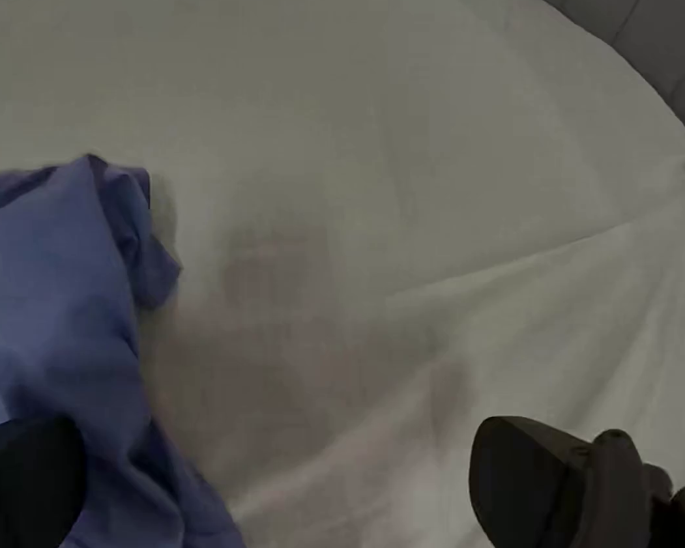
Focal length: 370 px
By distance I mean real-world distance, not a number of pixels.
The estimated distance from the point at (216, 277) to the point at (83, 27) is 27.3 centimetres.
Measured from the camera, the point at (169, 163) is 16.0 centimetres away.
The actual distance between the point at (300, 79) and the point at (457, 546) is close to 25.9 centimetres.
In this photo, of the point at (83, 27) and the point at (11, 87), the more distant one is the point at (83, 27).
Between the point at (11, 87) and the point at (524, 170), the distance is 35.5 centimetres.
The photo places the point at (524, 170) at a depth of 21.8 centimetres.
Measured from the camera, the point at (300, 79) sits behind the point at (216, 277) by 7.6 centimetres.
